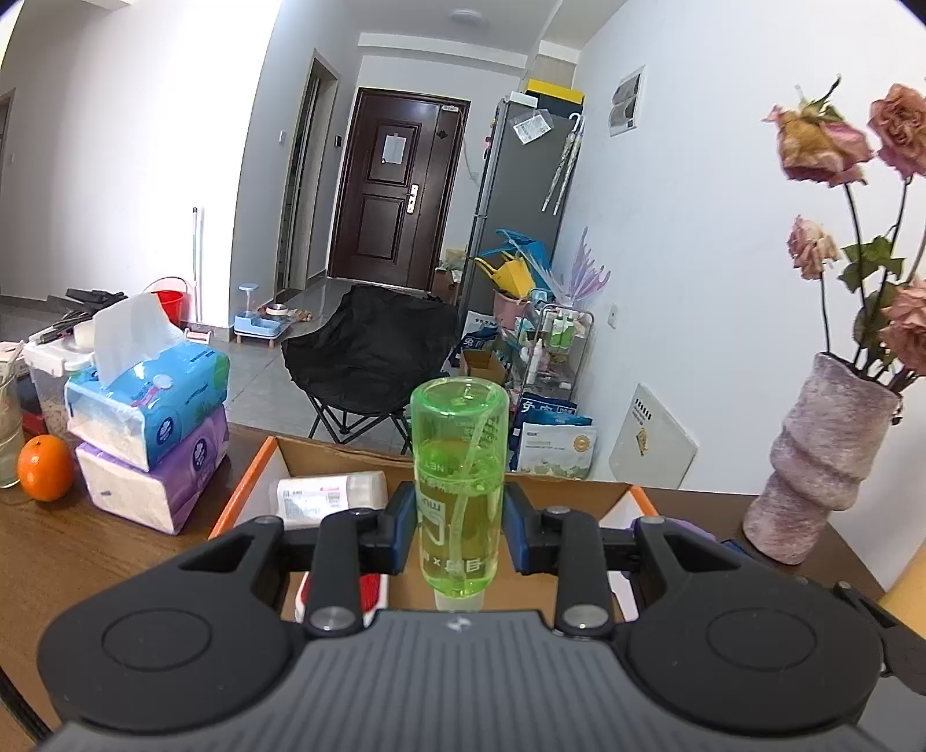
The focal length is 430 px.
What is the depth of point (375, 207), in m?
4.128
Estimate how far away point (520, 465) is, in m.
1.603
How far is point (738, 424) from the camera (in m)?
0.859
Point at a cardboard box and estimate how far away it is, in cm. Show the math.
Pixel: (480, 364)
Endpoints: (461, 359), (505, 370)
Apparent size = sqrt((505 - 461)^2 + (370 - 359)^2) = 45 px
Actual size: about 23.7 cm
Depth = focal length * actual size / apparent size = 430 * 23.7 / 45 = 226.5 cm
